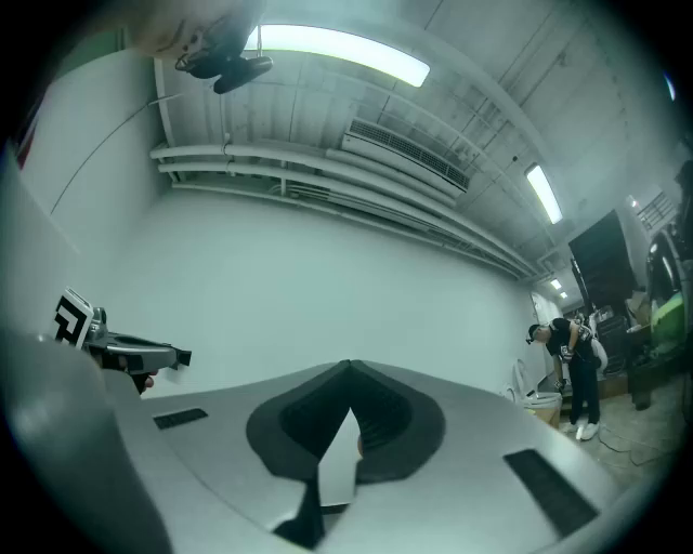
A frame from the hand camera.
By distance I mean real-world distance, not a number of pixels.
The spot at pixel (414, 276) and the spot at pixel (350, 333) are 0.9 m apart.
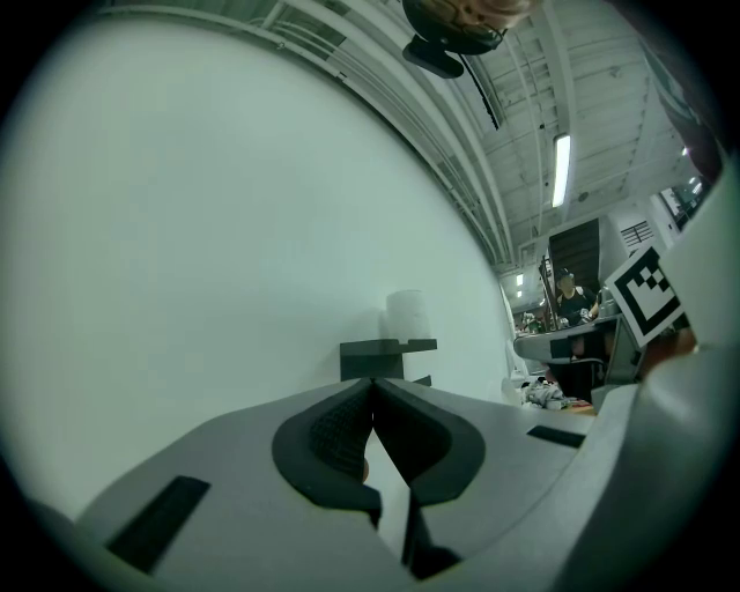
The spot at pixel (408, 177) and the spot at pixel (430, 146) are 0.8 m apart.
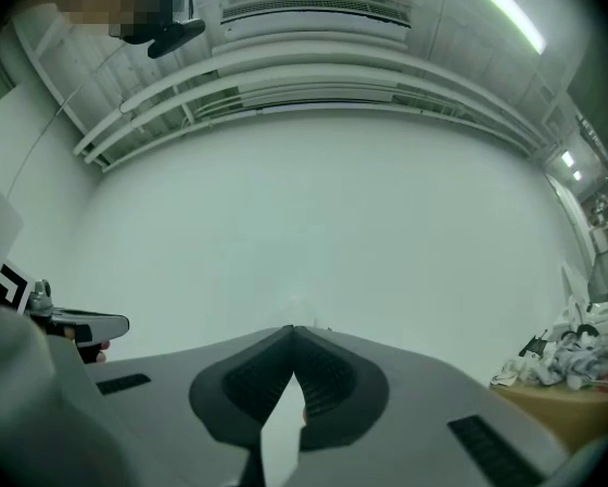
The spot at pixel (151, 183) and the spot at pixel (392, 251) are 1.6 m apart.
